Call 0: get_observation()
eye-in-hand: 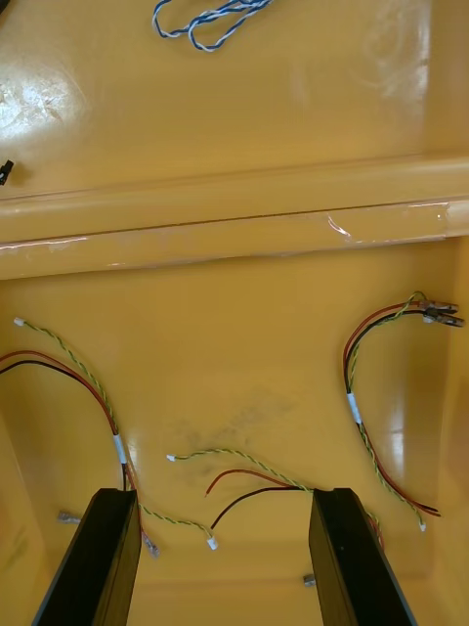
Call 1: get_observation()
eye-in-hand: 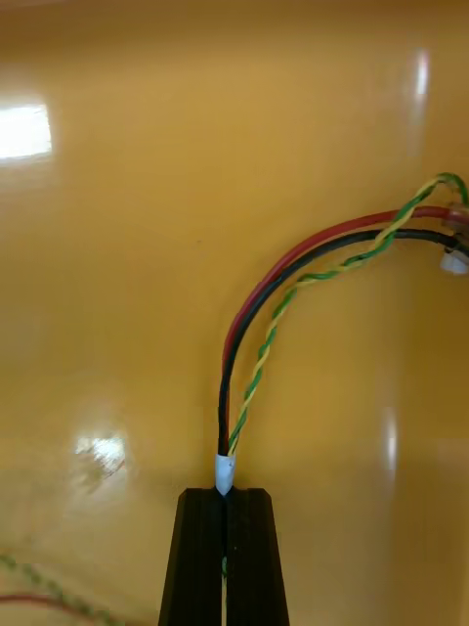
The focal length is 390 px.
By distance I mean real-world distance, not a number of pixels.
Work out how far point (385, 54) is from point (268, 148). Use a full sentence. A straight line from point (385, 54) to point (268, 148) would be 2.8 cm long.
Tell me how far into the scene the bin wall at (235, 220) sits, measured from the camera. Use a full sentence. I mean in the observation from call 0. The depth of the bin wall at (235, 220) is 15.6 cm.
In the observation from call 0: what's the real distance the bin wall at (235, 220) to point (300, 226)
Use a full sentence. The vector from the bin wall at (235, 220) to point (300, 226) has a length of 2.6 cm.
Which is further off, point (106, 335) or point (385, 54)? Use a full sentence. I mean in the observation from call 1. Of the two, point (106, 335) and point (385, 54), the farther is point (106, 335).
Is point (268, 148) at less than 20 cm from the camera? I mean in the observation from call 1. Yes.
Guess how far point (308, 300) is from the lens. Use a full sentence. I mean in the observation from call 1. Relative to the camera, point (308, 300) sits at a depth of 8.9 cm.
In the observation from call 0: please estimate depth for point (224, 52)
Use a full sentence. Point (224, 52) sits 19.3 cm from the camera.
